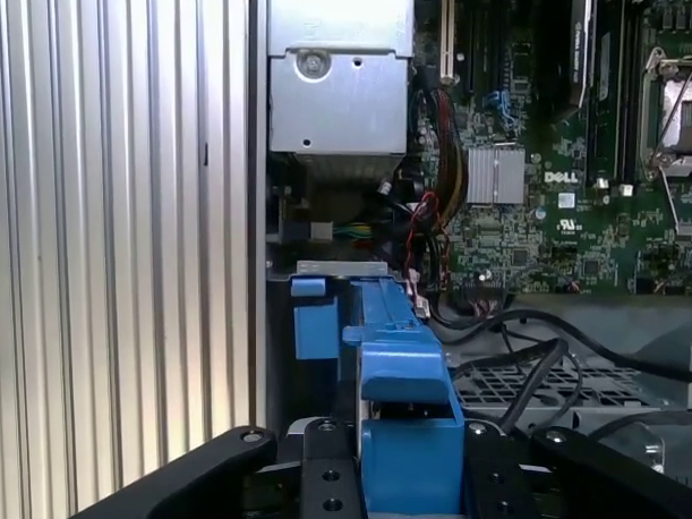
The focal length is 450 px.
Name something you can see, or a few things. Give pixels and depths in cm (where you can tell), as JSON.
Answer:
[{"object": "ribbed metal table", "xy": [113, 235], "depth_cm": 37.2}, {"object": "silver power-supply box", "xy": [339, 92], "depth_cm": 20.4}, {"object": "perforated grey panel", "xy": [517, 384]}, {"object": "disk", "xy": [401, 364], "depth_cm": 10.8}, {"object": "small finned heatsink", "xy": [493, 175], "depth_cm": 35.0}, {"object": "green motherboard", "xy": [532, 228], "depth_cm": 35.7}]

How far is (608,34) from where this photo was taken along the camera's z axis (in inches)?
13.10

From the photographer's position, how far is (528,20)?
1.142ft

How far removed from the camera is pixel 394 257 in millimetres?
309

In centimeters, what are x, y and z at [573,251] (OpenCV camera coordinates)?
(18.3, -0.7, 35.6)

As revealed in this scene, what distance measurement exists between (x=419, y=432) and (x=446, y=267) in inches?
10.38

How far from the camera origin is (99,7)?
1.168ft

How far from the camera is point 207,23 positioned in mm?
361

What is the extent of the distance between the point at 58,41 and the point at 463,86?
323 millimetres

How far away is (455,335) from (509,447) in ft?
0.875

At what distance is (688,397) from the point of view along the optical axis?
0.281 metres

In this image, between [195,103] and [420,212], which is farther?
[195,103]

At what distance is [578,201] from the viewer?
357 mm

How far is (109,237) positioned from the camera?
0.372 m

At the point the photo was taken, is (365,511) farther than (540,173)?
No

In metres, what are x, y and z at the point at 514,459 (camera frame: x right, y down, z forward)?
(0.039, 0.047, 0.103)

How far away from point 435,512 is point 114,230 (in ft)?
1.158

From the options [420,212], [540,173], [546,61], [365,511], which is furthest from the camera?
[540,173]
